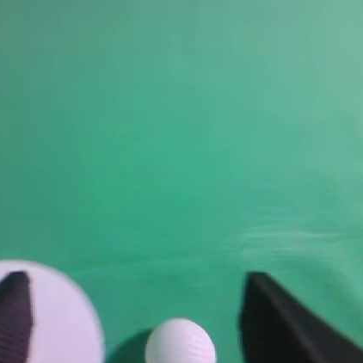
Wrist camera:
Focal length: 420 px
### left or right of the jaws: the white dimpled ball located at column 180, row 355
Relative to the end effector, the white dimpled ball located at column 180, row 355 falls on the right.

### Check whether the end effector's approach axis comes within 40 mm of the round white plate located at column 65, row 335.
nope

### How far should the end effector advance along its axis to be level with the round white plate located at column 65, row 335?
In the pointing direction, the distance still to close between the jaws and the round white plate located at column 65, row 335 is 4.0 in.

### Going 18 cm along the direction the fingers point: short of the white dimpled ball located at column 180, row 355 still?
nope

